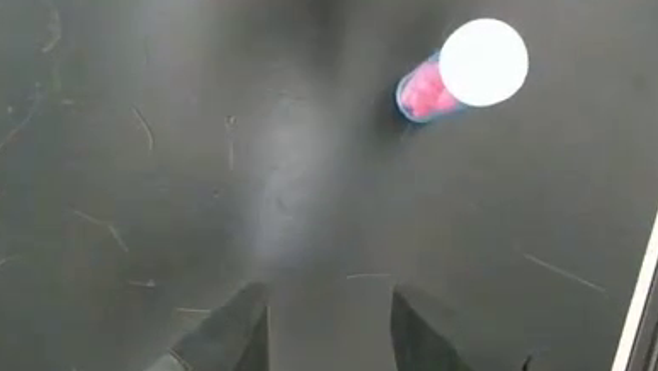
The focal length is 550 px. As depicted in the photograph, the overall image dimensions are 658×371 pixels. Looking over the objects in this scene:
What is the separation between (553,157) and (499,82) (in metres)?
0.088

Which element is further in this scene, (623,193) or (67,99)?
(623,193)

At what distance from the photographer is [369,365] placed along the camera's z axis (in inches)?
9.18

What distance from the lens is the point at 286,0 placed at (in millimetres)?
230

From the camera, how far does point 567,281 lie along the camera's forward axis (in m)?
0.252

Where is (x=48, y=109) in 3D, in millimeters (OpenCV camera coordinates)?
(-111, -30, 210)

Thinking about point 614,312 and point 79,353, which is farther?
point 614,312

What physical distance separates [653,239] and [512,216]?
69 mm

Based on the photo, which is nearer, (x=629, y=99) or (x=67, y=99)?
(x=67, y=99)

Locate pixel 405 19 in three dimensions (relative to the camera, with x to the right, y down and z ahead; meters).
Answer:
(0.032, -0.070, 0.240)

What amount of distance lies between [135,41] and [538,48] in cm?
17.2

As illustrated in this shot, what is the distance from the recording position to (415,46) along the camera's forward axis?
240 mm

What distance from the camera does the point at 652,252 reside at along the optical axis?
260mm

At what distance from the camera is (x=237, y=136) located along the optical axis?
0.224 meters

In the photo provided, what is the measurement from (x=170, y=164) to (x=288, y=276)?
0.066 metres

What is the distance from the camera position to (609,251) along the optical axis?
10.09 inches

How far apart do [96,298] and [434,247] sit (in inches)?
5.59

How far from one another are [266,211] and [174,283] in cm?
4.7

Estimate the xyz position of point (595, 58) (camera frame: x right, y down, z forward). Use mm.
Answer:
(118, -56, 257)

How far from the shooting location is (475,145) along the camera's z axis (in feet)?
0.803

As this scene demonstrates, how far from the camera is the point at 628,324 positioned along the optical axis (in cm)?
25.7
